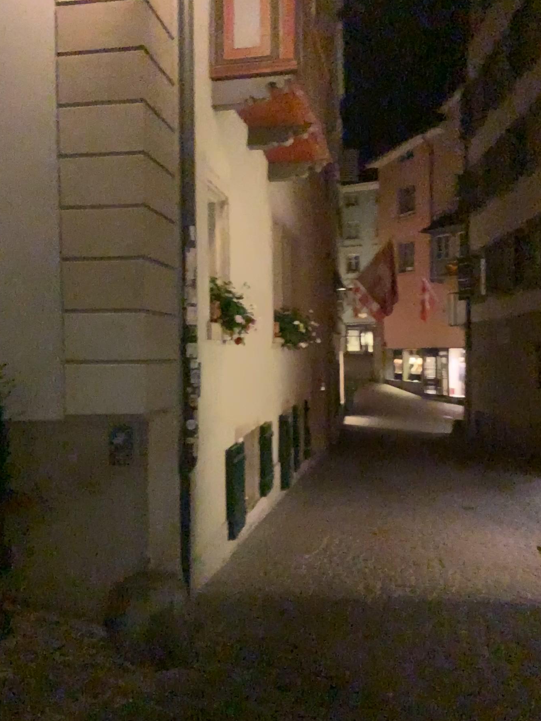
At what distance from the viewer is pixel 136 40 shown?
3947 millimetres

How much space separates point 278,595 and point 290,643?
2.73ft

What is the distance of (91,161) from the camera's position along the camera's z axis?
12.8ft

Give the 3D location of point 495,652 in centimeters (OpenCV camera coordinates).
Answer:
(131, 171, 380)

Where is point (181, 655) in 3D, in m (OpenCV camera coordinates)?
(-0.52, 1.71, 3.77)

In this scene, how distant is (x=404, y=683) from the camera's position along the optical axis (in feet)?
11.2

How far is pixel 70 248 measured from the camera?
3.94 meters

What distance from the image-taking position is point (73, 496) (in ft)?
12.9

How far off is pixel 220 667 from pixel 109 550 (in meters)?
0.96

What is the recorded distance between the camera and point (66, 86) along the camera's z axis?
12.8 ft

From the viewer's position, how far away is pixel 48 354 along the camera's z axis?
4005mm

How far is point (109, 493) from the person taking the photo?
3.92m

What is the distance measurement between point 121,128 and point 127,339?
1.30 meters

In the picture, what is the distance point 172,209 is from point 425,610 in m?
3.22

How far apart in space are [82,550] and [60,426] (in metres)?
0.77

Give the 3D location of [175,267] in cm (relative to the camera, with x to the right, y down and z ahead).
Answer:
(-64, -63, 430)

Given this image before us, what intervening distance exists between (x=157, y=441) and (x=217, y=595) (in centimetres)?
140

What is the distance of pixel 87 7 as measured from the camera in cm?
389
